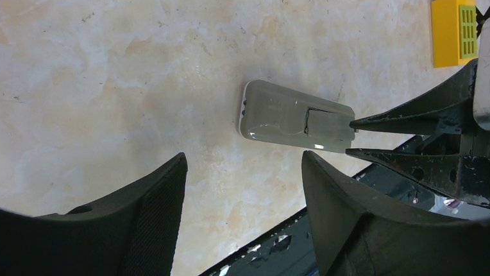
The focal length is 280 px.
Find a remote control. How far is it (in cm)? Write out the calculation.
Pixel: (297, 119)
Edge pixels: (293, 146), (302, 93)
Span in the image = √((302 − 293)² + (146 − 93)²) = 54 px
Actual span ≈ 4.7 cm
Depth = focal length × actual span ÷ span in the image = 280 × 4.7 ÷ 54 = 24.4 cm
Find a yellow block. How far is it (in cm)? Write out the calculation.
Pixel: (454, 29)
Edge pixels: (432, 30), (476, 28)
Span in the image = √((476 − 432)² + (30 − 28)²) = 44 px
Actual span ≈ 6.5 cm
Depth = focal length × actual span ÷ span in the image = 280 × 6.5 ÷ 44 = 41.4 cm
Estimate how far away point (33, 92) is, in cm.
15.7
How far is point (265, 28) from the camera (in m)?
0.243
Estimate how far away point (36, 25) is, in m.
0.157
